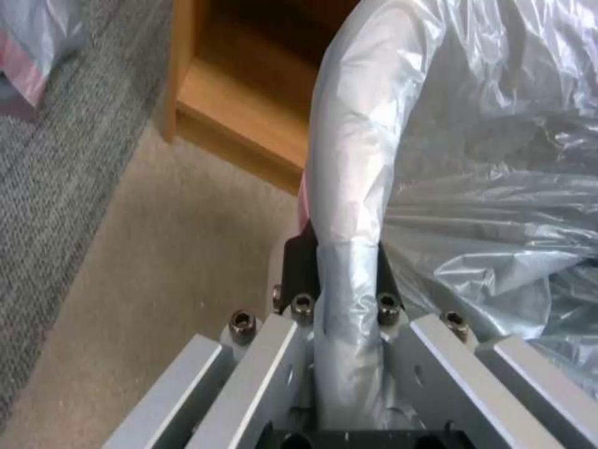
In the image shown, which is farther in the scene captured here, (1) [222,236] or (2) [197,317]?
(1) [222,236]

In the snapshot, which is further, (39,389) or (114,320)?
(114,320)

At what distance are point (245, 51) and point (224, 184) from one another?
166 mm

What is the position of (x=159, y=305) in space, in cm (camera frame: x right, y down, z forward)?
(-16.8, 7.5, 37.3)

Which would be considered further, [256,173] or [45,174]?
[256,173]

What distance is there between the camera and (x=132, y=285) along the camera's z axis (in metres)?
0.368

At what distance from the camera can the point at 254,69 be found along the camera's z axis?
487 mm

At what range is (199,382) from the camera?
0.076 meters

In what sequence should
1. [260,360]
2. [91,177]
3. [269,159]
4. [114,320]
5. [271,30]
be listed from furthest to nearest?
[271,30]
[269,159]
[91,177]
[114,320]
[260,360]

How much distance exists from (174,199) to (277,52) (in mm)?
256

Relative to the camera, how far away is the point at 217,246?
0.430 m

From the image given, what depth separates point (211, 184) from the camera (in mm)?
460

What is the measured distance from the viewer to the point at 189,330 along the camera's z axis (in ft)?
1.237

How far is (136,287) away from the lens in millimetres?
369

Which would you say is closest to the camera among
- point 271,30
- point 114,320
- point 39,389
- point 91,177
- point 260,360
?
point 260,360

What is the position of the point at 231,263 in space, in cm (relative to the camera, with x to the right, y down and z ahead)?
(-9.3, 4.2, 43.0)

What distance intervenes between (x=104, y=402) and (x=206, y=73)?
332 mm

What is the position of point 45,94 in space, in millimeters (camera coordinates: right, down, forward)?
(-337, -128, 408)

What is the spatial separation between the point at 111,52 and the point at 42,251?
25.9cm

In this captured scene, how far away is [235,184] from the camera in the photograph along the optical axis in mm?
477

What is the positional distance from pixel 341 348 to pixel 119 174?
41.3cm

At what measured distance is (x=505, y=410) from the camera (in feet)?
0.205

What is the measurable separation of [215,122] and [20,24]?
216 mm
